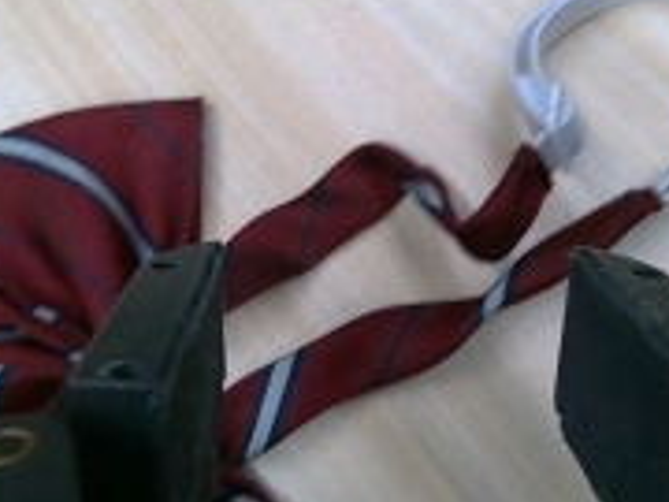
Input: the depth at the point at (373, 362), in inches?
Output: 6.2 in or so.
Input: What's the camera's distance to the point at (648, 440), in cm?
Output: Maybe 8.1 cm.
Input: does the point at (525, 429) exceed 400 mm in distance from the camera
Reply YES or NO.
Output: NO.
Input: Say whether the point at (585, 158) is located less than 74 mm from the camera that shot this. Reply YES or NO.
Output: NO.
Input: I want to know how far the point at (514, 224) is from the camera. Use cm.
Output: Approximately 16.1 cm.
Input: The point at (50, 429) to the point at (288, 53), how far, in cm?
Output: I get 12.2 cm.
